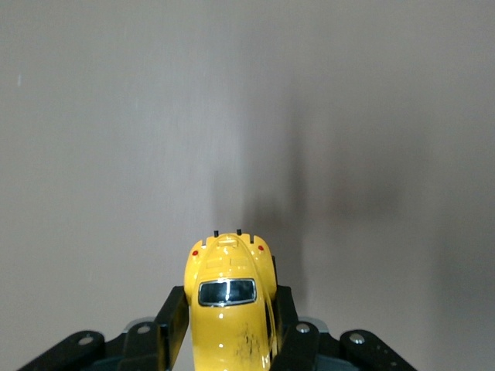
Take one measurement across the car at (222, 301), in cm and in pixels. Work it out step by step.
Real size ≈ 4.0 cm
Edges: (188, 303), (273, 299)
Apparent size = √((273 - 188)² + (303 - 299)²) = 85 px
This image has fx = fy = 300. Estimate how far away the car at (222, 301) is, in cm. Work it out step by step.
Depth = focal length × real size / apparent size = 300 × 4.0 / 85 = 14.1 cm
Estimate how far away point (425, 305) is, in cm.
24.2
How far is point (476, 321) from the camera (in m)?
0.242
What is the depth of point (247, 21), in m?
0.222
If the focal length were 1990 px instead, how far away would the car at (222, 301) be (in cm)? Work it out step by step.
Depth = focal length × real size / apparent size = 1990 × 4.0 / 85 = 93.6 cm
